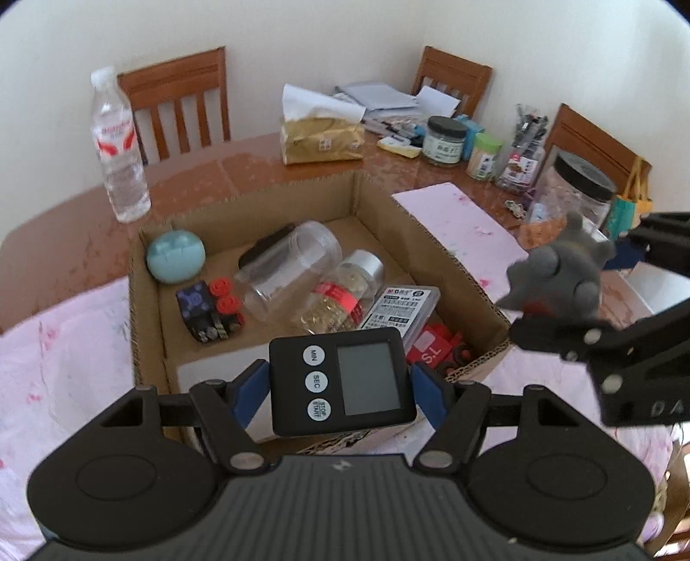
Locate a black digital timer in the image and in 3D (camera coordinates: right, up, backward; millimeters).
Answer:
(342, 380), at (0, -41, -143)

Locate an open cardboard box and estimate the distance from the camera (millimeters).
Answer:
[388,199], 310 millimeters

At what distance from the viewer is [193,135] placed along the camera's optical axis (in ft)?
3.238

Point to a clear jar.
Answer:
[289, 269]

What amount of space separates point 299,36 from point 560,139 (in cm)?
102.7

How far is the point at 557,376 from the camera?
265mm

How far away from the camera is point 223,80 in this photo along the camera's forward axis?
893 millimetres

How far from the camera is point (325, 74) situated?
3.675 feet

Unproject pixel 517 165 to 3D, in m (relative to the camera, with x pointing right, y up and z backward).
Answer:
(0.295, 0.209, -0.452)

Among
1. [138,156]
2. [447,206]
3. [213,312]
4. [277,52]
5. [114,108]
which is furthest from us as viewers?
[277,52]

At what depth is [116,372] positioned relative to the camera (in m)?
0.236

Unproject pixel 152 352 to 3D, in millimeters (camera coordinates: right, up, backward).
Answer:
(-144, -47, -212)

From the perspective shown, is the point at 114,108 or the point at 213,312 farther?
the point at 114,108

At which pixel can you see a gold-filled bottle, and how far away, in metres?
(340,289), 0.238 metres

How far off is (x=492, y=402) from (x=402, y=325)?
0.150 m

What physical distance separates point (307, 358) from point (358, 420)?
0.125 feet

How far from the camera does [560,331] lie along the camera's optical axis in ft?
0.385

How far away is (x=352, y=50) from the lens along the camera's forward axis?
1.084 m

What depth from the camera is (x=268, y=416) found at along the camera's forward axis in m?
0.183

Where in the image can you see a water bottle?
(118, 146)

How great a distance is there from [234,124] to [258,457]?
1.302 metres

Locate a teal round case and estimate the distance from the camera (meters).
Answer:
[174,256], 0.272 meters
